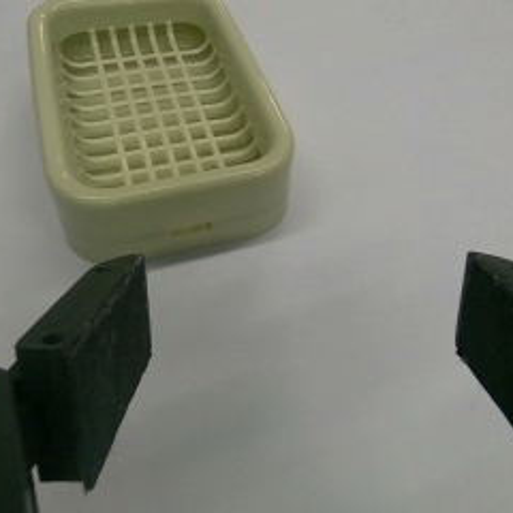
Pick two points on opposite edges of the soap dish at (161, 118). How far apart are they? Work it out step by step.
Real size ≈ 8.3 cm
Edge pixels: (41, 137), (276, 105)
Size in the image = √((276 − 41)² + (137 − 105)²) = 237 px
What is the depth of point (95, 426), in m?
0.07
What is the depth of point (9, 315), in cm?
15.4
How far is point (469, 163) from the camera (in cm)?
21.1
